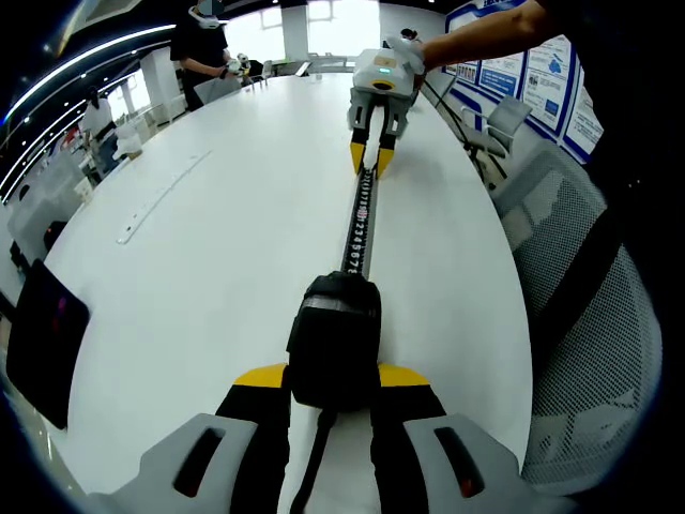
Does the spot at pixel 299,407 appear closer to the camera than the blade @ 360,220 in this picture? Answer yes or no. yes
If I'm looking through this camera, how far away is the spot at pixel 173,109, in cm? ~307.4 centimetres
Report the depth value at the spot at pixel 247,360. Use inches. ~6.8 inches
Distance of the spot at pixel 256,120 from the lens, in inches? ~21.6 inches
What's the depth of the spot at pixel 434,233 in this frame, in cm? ~25.6 centimetres
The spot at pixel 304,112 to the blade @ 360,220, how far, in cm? ~50.5 centimetres
